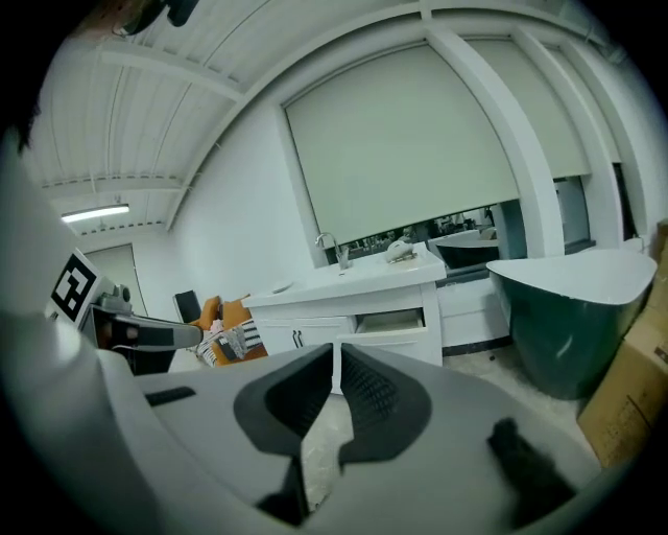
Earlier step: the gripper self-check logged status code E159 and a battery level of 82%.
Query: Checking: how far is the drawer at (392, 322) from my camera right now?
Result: ~67.1 centimetres
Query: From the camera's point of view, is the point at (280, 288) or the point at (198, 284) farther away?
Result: the point at (198, 284)
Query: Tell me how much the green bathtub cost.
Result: I can't tell the bathtub's price from a photo.
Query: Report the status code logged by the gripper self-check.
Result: The gripper self-check logged status code E159.
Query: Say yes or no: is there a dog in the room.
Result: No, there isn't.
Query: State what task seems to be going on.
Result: Gripping a crinkly, whitish item
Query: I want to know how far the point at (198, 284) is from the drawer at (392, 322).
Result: ~334.3 centimetres
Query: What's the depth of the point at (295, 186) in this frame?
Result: ~121.9 centimetres
